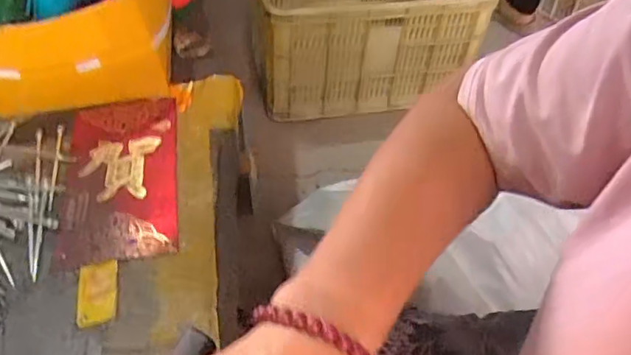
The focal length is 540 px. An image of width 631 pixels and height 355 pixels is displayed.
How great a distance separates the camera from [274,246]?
100.3cm

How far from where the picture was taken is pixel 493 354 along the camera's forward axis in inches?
17.97

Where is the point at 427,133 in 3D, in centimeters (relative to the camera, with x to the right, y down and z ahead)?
(7.2, -2.8, 34.2)

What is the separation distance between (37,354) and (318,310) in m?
0.19

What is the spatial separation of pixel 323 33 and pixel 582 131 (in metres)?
0.94

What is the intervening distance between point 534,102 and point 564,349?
13.3 cm

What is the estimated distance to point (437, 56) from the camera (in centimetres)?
125.9

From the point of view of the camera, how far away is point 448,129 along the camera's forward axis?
1.119 ft

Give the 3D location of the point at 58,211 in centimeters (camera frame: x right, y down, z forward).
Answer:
(-19.2, 2.6, 40.1)

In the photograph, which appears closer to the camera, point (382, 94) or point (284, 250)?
point (284, 250)

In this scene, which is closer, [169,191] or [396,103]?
[169,191]

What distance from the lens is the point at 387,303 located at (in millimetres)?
278

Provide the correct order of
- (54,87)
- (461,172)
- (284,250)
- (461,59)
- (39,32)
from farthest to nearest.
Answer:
(461,59)
(284,250)
(54,87)
(39,32)
(461,172)

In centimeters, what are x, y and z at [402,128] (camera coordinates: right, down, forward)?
(5.7, -3.2, 35.1)

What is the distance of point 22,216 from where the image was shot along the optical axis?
0.39 m

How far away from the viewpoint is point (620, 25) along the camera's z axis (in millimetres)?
261

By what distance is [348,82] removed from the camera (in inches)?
50.87

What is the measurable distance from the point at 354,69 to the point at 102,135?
888 mm

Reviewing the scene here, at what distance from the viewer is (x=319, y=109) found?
1.33m

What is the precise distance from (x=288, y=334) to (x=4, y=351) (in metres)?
0.20

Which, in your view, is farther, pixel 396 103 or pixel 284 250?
pixel 396 103

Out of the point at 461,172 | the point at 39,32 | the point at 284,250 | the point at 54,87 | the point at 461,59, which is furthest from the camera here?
the point at 461,59

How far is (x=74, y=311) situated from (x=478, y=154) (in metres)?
0.28
